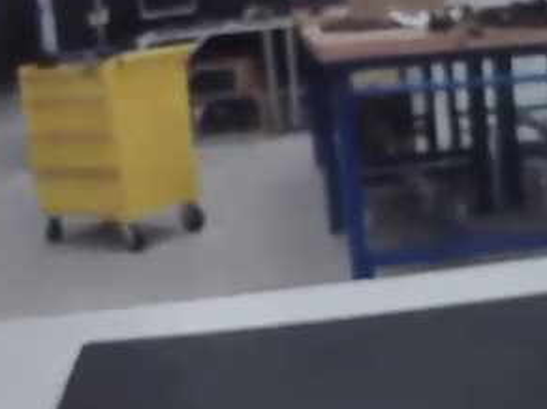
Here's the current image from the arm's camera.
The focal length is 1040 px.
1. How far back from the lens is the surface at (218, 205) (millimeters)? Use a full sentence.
The camera sees the surface at (218, 205) at a depth of 5996 mm.
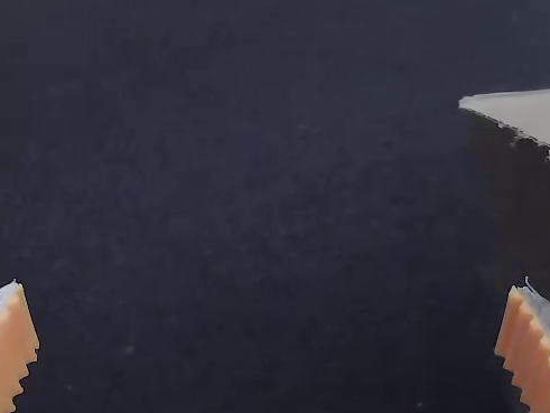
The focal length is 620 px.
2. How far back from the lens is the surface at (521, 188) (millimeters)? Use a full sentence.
The camera sees the surface at (521, 188) at a depth of 334 mm.
